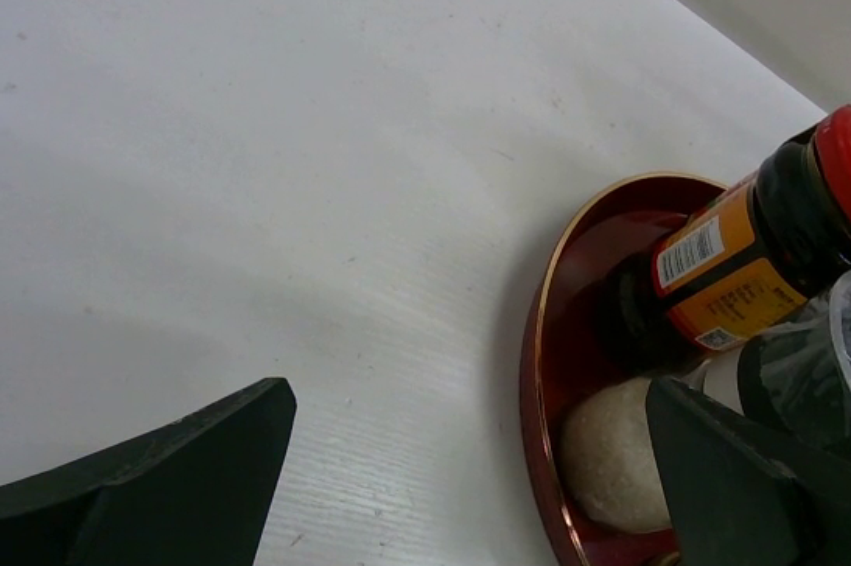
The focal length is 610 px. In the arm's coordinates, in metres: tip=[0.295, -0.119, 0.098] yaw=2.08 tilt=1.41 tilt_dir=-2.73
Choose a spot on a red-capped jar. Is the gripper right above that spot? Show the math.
Red-capped jar: at (837, 202)
Spot straight below the gripper: (347, 472)
Gap right in the picture ≈ 0.110 m
Gap up in the picture ≈ 0.072 m
Picture right, in the arm's axes = (cos(yaw), sin(yaw)) = (cos(2.08), sin(2.08)) = (-0.487, 0.873)
Picture up, in the arm's axes = (-sin(yaw), cos(yaw)) = (-0.873, -0.487)
Move = gap right * picture right + gap up * picture up = 0.110 * (-0.487, 0.873) + 0.072 * (-0.873, -0.487) = (-0.116, 0.061) m
Goal = tip + move = (0.295, -0.119) + (-0.116, 0.061) = (0.179, -0.058) m
Distance to move = sqrt((-0.116)^2 + 0.061^2) = 0.131 m
Lined up (within 0.02 m)? 0.131 >= 0.02, so no
